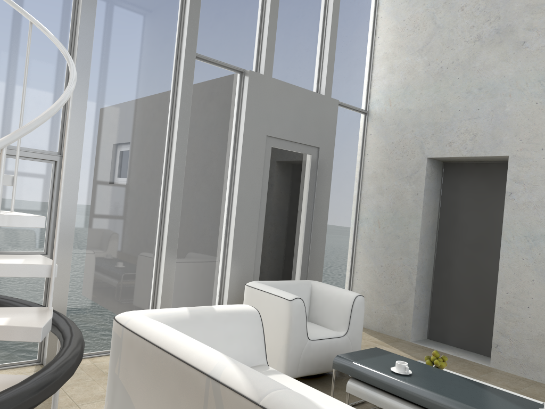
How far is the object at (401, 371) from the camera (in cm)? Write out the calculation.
Endpoints: (390, 370), (411, 370)
Real size ≈ 13.1 cm
Apparent size = 411 - 390 = 21 px
Focal length ≈ 470 px
Depth = focal length × real size / apparent size = 470 × 13.1 / 21 = 293.2 cm
